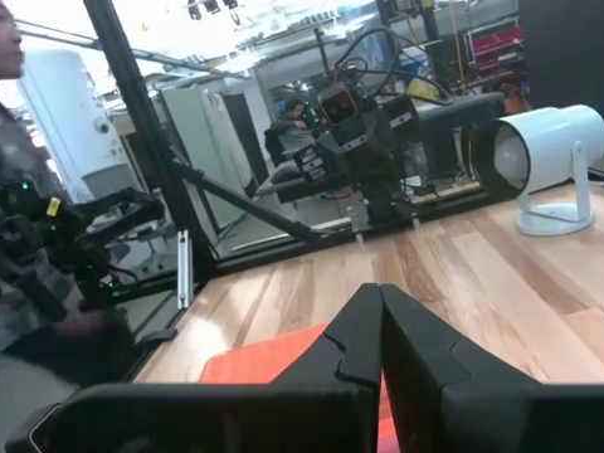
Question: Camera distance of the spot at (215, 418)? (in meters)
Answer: 0.037 meters

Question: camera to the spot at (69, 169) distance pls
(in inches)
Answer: 150.5 inches

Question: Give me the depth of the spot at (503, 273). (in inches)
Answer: 18.9 inches

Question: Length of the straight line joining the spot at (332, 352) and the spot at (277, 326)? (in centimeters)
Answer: 49.0 centimeters

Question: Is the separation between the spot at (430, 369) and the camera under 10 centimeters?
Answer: Yes

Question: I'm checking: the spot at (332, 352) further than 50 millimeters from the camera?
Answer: Yes

